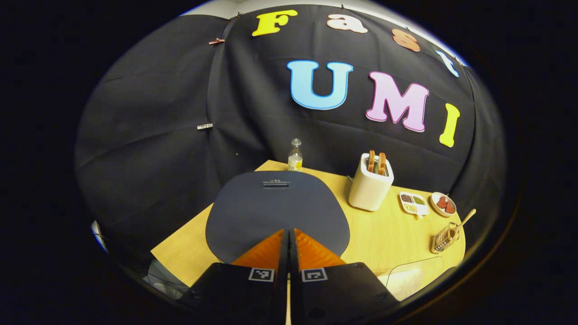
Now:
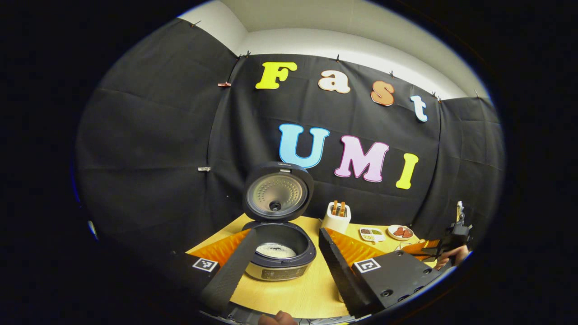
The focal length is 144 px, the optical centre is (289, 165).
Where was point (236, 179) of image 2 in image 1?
[244, 132]
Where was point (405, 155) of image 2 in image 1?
[447, 105]
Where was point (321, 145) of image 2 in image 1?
[344, 81]
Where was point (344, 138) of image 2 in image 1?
[373, 74]
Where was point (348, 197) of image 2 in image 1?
[386, 149]
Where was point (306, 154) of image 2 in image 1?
[326, 91]
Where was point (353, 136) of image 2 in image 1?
[384, 73]
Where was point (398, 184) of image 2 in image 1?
[442, 139]
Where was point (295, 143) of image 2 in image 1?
[310, 80]
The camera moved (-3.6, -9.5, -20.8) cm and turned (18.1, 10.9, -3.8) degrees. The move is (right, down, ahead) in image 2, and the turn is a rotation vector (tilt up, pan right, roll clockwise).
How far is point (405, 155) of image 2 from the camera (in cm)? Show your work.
Match in image 1: (447, 105)
Lens distortion: too large to triangulate
Depth by eye ≈ 80.2 cm
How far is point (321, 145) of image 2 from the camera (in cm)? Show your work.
Match in image 1: (344, 81)
Lens distortion: too large to triangulate
Depth by eye ≈ 91.8 cm
